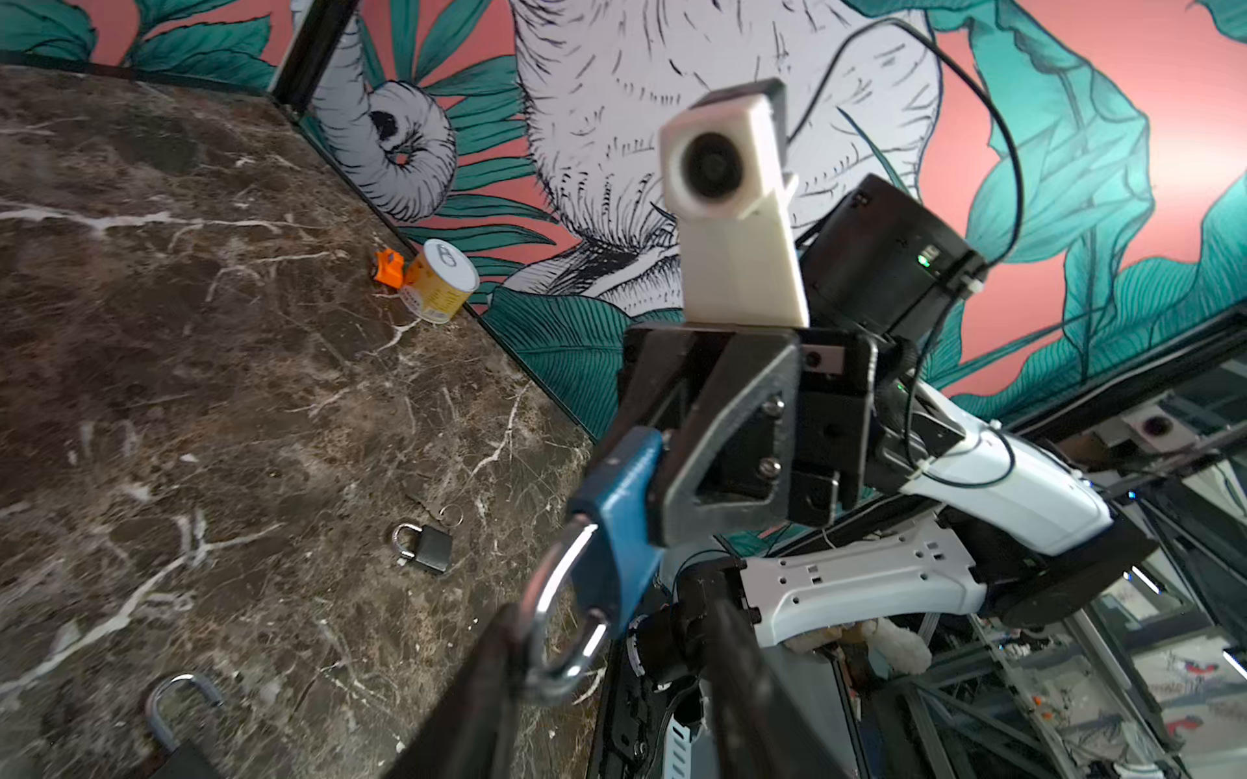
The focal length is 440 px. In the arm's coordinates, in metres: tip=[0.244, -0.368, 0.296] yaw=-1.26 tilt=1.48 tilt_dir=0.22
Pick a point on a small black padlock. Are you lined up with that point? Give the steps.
Small black padlock: at (430, 553)
Going straight down, the gripper lands: below the picture
Gap right in the picture ≈ 0.046 m
Gap up in the picture ≈ 0.179 m
Picture right, in the arm's axes = (cos(yaw), sin(yaw)) = (cos(-1.26), sin(-1.26)) = (0.306, -0.952)
Picture up, in the arm's axes = (-sin(yaw), cos(yaw)) = (0.952, 0.306)
Move = gap right * picture right + gap up * picture up = 0.046 * (0.306, -0.952) + 0.179 * (0.952, 0.306) = (0.184, 0.011) m
New position = tip + move = (0.244, -0.368) + (0.184, 0.011) = (0.428, -0.357) m
Length of the move = sqrt(0.184^2 + 0.011^2) = 0.184 m
Lined up (within 0.02 m)? 0.184 >= 0.02, so no
